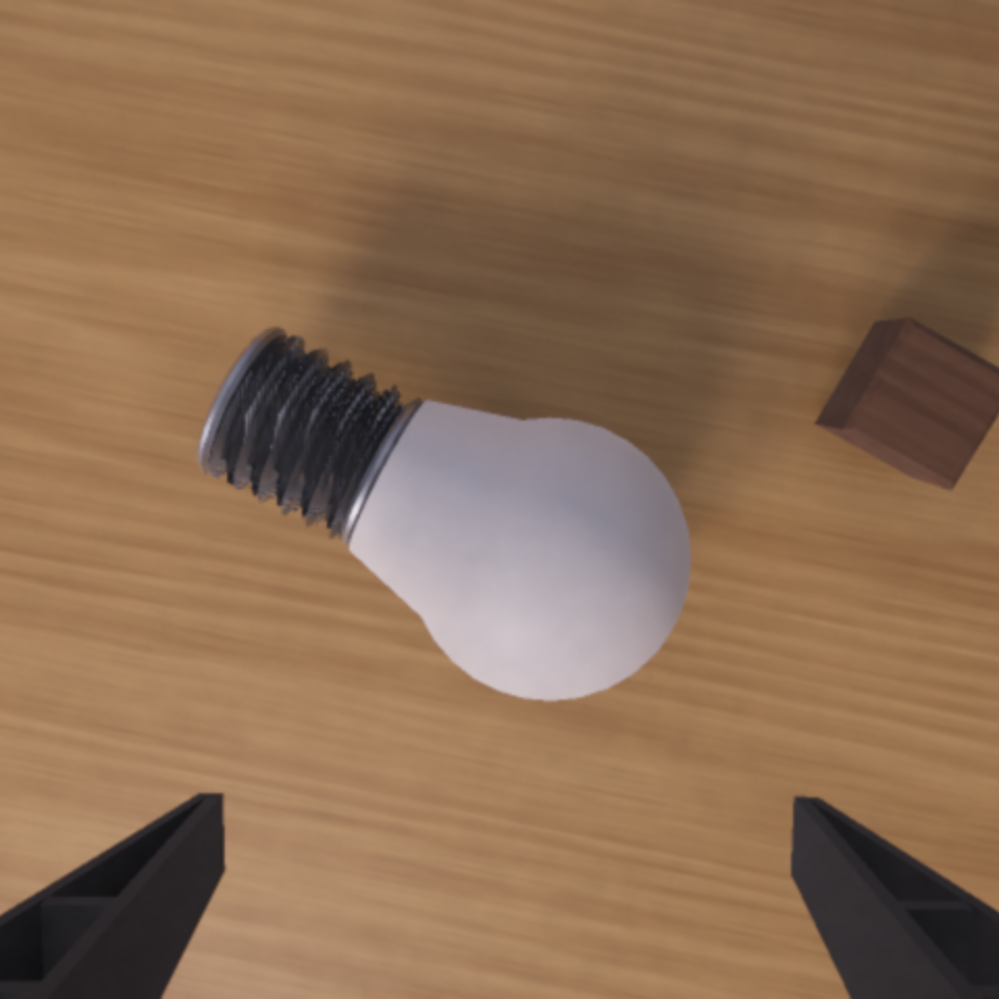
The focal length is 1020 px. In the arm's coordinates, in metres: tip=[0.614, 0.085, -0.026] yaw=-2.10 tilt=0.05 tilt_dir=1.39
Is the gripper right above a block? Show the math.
Block: pixel (916, 400)
Where the gripper would land: (524, 681)
Offset right in the picture ≈ 0.059 m
Offset up in the picture ≈ 0.052 m
Picture right, in the arm's axes = (cos(yaw), sin(yaw)) = (cos(-2.10), sin(-2.10)) = (-0.505, -0.863)
Picture up, in the arm's axes = (-sin(yaw), cos(yaw)) = (0.863, -0.505)
Move = offset right × picture right + offset up × picture up = 0.059 × (-0.505, -0.863) + 0.052 × (0.863, -0.505) = (0.015, -0.077) m
Goal = tip + move = (0.614, 0.085) + (0.015, -0.077) = (0.629, 0.008) m
Length of the move = √(0.015² + (-0.077)²) = 0.078 m
Lined up (within 0.02 m)? 0.078 ≥ 0.02, so no
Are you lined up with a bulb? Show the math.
Bulb: pixel (467, 515)
Where the gripper would land: (524, 681)
Offset right in the picture ≈ -0.007 m
Offset up in the picture ≈ 0.036 m
Picture right, in the arm's axes = (cos(yaw), sin(yaw)) = (cos(-2.10), sin(-2.10)) = (-0.505, -0.863)
Picture up, in the arm's axes = (-sin(yaw), cos(yaw)) = (0.863, -0.505)
Move = offset right × picture right + offset up × picture up = -0.007 × (-0.505, -0.863) + 0.036 × (0.863, -0.505) = (0.035, -0.012) m
Goal = tip + move = (0.614, 0.085) + (0.035, -0.012) = (0.649, 0.073) m
Length of the move = √(0.035² + (-0.012)²) = 0.037 m
Lined up (within 0.02 m)? 0.037 ≥ 0.02, so no
